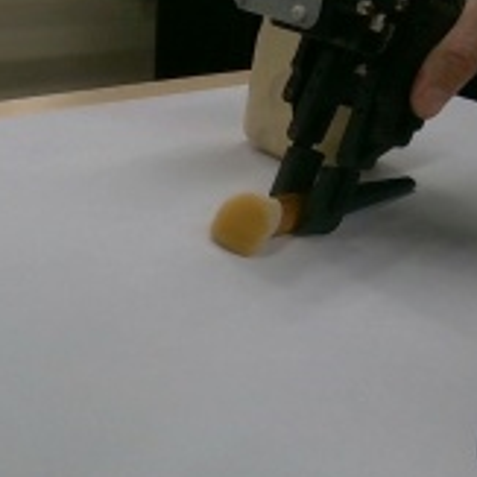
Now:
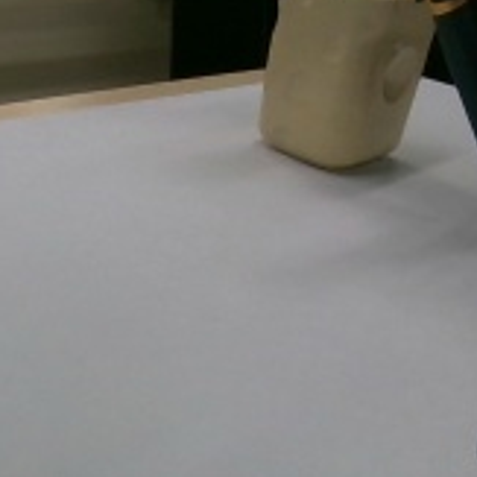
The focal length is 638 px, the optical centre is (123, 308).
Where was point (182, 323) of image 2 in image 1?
[169, 325]
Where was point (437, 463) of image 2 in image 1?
[423, 466]
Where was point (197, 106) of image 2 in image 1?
[182, 107]
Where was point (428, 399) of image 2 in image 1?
[413, 401]
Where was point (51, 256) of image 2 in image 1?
[36, 257]
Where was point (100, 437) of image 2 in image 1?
[88, 441]
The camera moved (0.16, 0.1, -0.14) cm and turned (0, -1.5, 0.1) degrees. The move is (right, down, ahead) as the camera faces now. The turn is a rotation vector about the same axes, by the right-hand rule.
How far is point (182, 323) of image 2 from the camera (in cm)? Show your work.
Match in image 1: (169, 325)
Lens distortion: small
Without the rotation = (169, 325) rotated by (0, 1.5, -0.1) degrees = (186, 325)
Parallax in x = 186 − 182 = 4 px, too small to triangulate
Depth by eye ≈ 27.1 cm
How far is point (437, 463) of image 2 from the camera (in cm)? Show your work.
Match in image 1: (423, 466)
Lens distortion: small
Without the rotation = (423, 466) rotated by (0, 1.5, -0.1) degrees = (444, 467)
Parallax in x = 444 − 437 = 7 px, too small to triangulate
Depth by eye ≈ 21.1 cm
